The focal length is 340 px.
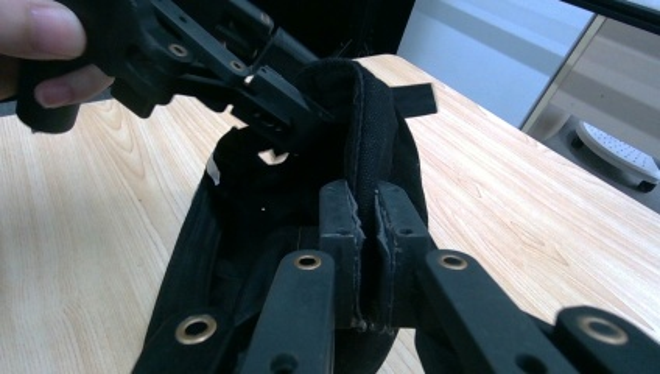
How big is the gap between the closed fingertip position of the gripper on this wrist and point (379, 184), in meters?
0.012

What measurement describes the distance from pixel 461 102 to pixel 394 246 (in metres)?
0.505

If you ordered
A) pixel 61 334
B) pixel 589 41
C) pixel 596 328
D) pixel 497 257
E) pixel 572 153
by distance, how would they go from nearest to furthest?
pixel 596 328 → pixel 61 334 → pixel 497 257 → pixel 589 41 → pixel 572 153

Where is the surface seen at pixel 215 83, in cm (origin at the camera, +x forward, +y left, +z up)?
(12.8, 4.3, 3.9)

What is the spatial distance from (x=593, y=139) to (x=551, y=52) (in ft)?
2.091

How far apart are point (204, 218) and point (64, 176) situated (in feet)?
0.478

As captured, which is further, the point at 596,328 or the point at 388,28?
the point at 388,28

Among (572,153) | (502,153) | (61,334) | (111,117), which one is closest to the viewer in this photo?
(61,334)

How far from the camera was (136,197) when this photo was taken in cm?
28.5

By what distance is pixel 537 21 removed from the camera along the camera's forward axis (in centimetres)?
113.3

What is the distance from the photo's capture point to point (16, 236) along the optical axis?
9.45 inches

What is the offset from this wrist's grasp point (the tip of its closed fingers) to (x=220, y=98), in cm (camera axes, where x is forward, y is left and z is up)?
(2.1, 5.2, 4.1)

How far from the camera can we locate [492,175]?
0.395 meters

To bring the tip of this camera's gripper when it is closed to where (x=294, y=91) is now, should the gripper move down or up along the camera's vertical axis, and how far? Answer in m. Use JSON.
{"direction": "up", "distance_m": 0.044}

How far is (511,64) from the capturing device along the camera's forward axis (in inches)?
49.01

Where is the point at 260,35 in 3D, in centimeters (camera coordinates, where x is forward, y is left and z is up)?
(15.6, 3.2, 7.0)

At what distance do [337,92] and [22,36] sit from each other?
0.111 meters

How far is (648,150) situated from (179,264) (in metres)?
1.456

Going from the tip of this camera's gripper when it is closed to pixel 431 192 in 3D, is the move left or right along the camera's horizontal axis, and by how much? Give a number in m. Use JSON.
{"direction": "right", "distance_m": 0.098}

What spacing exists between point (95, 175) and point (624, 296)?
477mm

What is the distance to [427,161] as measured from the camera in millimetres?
392

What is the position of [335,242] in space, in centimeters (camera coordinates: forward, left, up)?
(7.9, -0.1, -1.3)

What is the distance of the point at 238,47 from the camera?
0.157 m

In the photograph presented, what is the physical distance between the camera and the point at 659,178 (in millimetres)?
1421

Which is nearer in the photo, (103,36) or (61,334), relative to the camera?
(103,36)

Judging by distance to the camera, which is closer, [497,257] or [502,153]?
[497,257]

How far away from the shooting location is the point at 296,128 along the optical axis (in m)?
0.136
